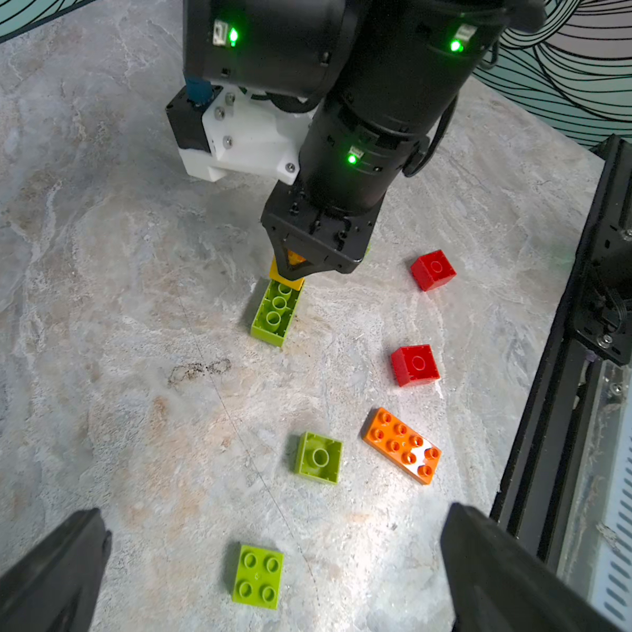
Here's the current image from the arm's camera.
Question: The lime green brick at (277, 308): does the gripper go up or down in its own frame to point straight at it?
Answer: It's down.

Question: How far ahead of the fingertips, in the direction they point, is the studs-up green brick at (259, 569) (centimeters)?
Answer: 9.2 centimeters along the approach axis.

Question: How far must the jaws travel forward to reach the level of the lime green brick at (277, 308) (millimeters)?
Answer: Estimated 244 millimeters.

